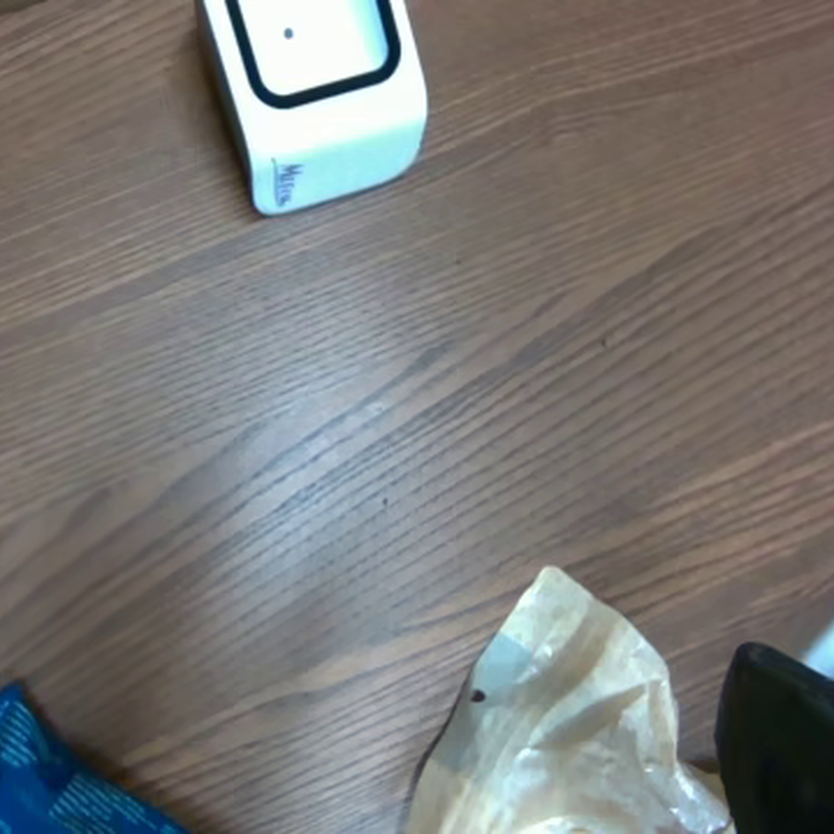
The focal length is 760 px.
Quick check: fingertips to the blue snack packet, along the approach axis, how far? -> It's 138 millimeters.
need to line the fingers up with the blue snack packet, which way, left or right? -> For the blue snack packet, it's left.
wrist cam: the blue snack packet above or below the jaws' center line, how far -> Just 199 millimeters down.
